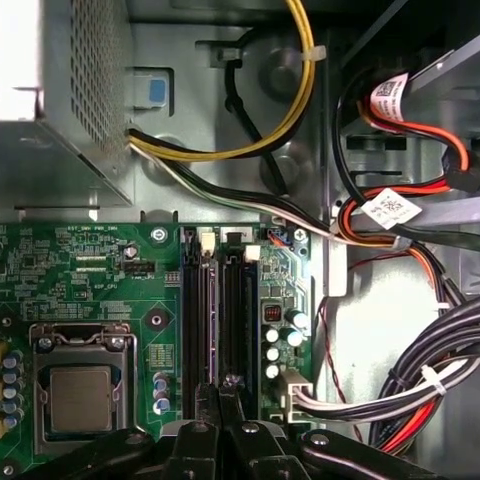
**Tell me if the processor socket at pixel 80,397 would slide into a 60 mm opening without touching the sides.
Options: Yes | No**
Yes

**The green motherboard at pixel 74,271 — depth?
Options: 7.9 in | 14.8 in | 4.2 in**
7.9 in

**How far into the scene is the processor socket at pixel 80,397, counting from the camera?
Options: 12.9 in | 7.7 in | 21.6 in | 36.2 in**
7.7 in

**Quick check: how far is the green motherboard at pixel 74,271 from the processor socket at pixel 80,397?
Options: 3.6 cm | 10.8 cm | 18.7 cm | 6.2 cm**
6.2 cm

